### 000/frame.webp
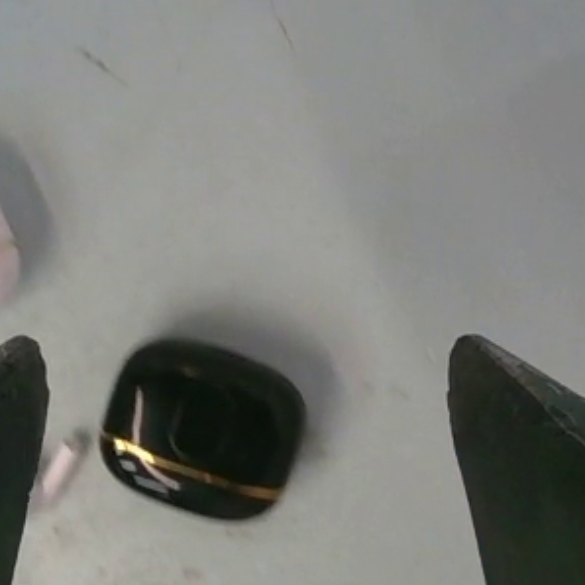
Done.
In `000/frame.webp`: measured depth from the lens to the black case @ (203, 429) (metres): 0.219
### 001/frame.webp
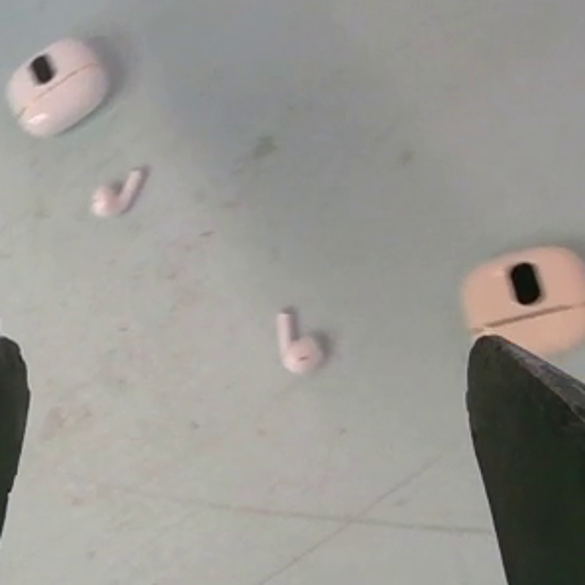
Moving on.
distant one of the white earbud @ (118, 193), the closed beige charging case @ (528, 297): white earbud
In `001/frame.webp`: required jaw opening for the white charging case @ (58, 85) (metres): 0.055
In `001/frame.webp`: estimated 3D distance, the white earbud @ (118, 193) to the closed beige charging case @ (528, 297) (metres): 0.211
